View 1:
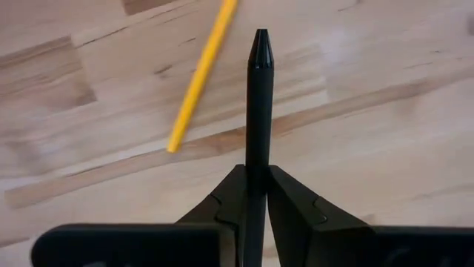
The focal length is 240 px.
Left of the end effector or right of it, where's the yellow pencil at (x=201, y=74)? Left.
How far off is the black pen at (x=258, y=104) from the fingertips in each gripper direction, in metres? Left 0.002 metres; up 0.035 metres; back 0.007 metres.
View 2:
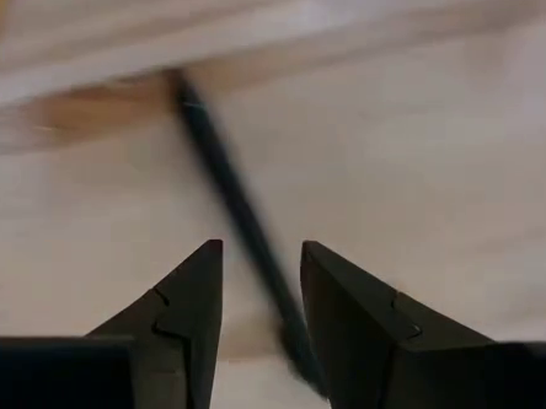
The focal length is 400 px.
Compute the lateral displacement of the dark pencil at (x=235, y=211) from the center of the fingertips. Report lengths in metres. Left 0.009 metres.
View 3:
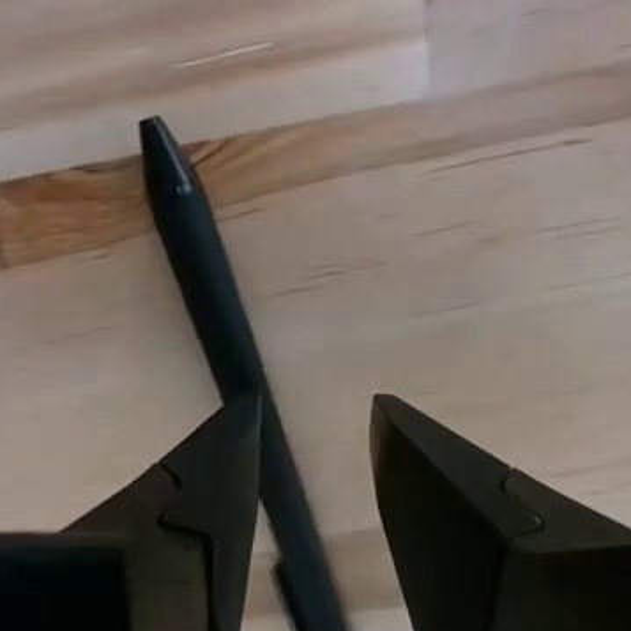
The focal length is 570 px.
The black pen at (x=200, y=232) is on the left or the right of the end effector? Left.
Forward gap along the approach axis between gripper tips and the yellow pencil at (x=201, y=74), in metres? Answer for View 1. About 0.063 metres.
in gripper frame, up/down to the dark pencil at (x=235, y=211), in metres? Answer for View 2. Up 0.003 metres.
